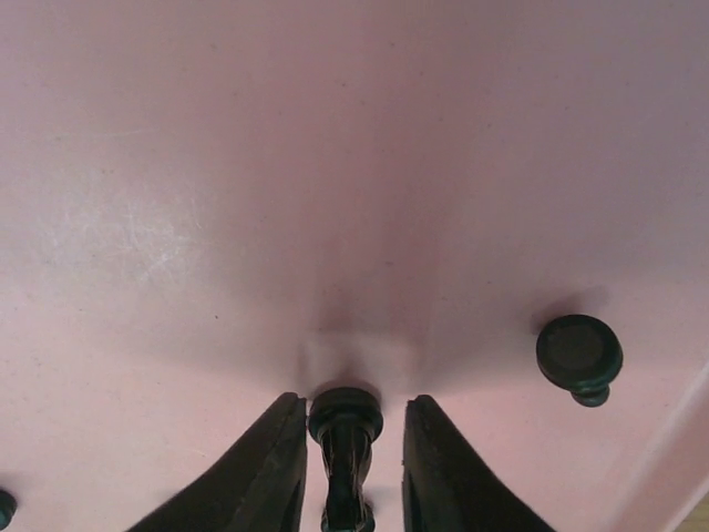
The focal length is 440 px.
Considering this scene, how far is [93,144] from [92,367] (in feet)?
0.17

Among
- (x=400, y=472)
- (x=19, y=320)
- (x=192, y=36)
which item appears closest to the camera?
(x=192, y=36)

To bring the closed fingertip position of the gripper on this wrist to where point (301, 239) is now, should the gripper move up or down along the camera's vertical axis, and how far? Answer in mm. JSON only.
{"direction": "up", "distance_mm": 39}

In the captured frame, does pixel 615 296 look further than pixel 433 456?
Yes

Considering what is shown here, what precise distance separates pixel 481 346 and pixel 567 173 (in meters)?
0.04

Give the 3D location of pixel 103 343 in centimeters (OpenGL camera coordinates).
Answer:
(-5.3, -1.6, -9.1)

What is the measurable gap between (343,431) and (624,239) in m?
0.07

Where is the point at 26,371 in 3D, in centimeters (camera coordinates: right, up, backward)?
(-7.3, -2.3, -9.5)

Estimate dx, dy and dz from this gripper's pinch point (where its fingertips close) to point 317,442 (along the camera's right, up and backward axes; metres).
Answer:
(-0.010, -0.007, -0.004)

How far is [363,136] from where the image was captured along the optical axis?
7.2 cm

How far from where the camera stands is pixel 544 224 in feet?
0.27

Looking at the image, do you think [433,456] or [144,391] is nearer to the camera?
[433,456]

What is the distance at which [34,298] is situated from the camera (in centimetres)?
8.5

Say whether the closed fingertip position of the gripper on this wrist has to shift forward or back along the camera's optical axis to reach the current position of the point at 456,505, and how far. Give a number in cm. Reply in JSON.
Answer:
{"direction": "back", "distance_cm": 4.3}

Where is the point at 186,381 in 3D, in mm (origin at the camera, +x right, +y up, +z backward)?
(-38, -26, -98)

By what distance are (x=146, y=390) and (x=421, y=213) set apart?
0.07 m

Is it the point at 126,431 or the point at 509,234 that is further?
the point at 126,431

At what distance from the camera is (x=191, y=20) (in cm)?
6.2

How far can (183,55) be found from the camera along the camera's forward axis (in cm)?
6.4

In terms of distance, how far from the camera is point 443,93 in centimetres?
6.9

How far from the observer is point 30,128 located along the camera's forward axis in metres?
0.07

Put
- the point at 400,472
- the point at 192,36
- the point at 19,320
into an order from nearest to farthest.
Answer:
1. the point at 192,36
2. the point at 19,320
3. the point at 400,472

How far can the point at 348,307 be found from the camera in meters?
0.09

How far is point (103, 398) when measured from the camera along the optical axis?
3.92 inches

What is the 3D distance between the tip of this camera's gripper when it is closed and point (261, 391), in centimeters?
2.4

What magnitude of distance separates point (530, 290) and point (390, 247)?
0.03 m

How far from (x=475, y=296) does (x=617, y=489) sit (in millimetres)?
87
